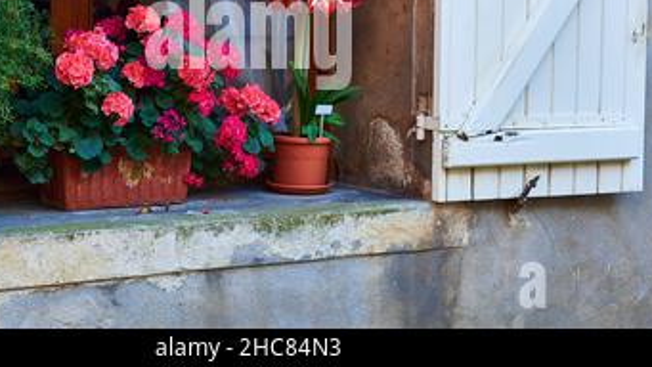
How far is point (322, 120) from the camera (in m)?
5.246
